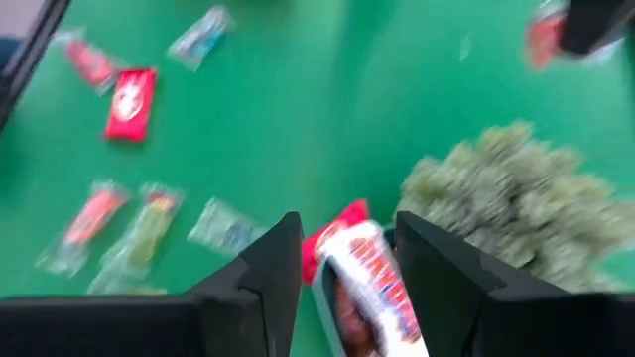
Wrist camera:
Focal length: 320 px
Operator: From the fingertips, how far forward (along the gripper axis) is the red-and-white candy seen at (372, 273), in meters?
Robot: about 0.090 m
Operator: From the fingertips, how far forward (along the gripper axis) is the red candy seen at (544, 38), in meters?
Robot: about 0.074 m
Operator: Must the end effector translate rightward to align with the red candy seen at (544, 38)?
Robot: yes
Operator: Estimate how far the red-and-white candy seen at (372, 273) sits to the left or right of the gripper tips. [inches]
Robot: right: 1.1 in
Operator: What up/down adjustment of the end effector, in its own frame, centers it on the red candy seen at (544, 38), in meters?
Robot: up: 0.065 m
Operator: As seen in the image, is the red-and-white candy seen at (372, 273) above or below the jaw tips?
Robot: below
